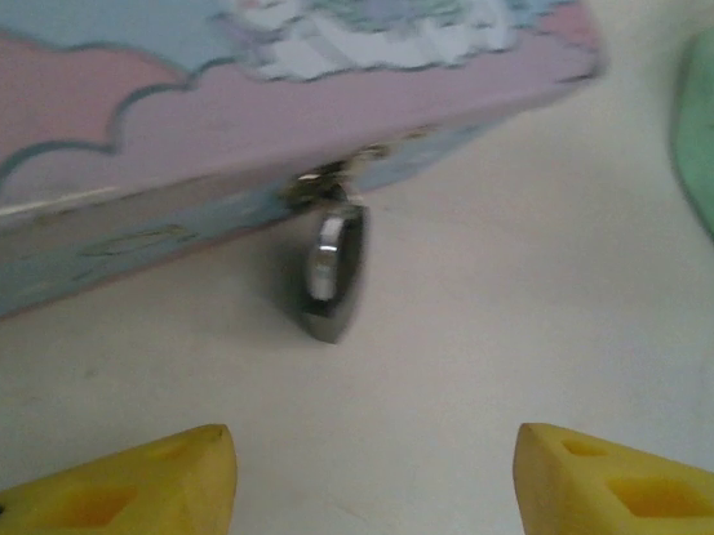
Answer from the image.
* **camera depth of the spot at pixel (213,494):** 84 millimetres
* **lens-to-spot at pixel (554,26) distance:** 124 millimetres
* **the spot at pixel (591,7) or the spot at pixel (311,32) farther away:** the spot at pixel (591,7)
